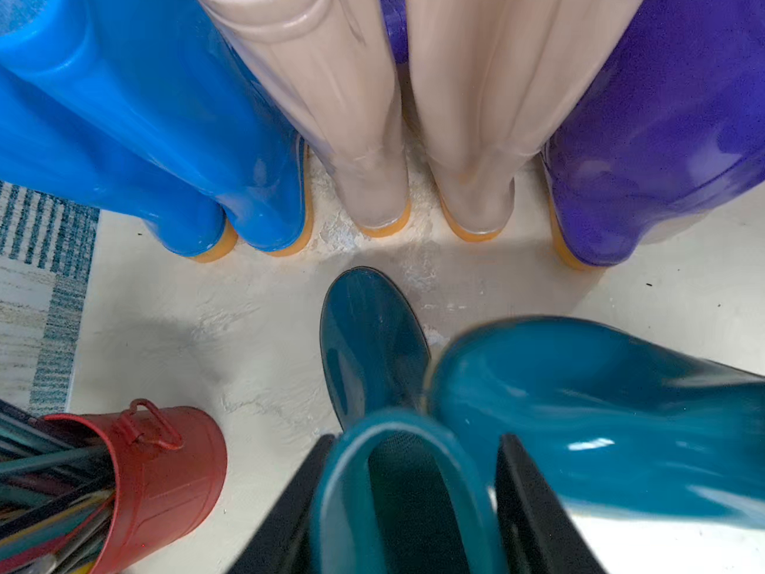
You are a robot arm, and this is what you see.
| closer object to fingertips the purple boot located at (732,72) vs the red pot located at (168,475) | The purple boot. |
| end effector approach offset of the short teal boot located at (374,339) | 17 cm. |
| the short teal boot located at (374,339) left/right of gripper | Left. |
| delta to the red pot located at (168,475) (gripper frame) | Left by 16 cm, down by 16 cm, forward by 10 cm. |
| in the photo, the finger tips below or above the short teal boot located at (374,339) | Below. |
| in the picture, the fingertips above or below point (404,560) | Above. |
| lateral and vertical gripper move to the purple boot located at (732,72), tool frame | Right by 11 cm, up by 7 cm. |
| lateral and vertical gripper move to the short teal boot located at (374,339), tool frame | Left by 4 cm, down by 12 cm. |
